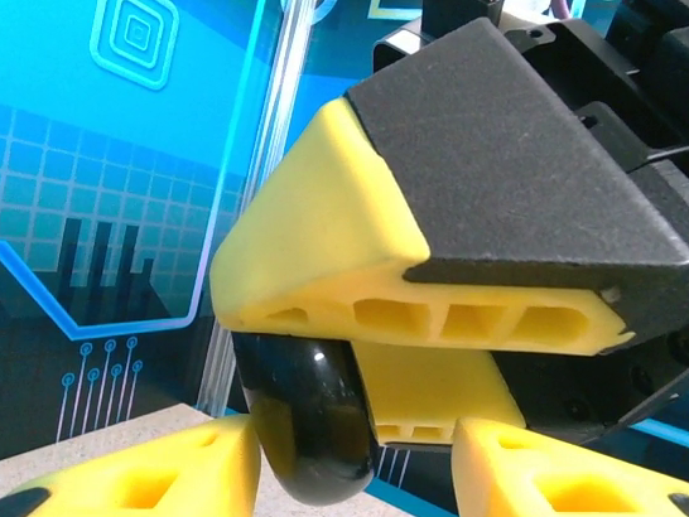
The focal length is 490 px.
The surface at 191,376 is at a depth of 84.4 cm.
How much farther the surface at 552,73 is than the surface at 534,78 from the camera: 2.2 cm.
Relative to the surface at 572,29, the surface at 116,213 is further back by 54.7 cm.
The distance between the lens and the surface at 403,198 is 6.5 cm.
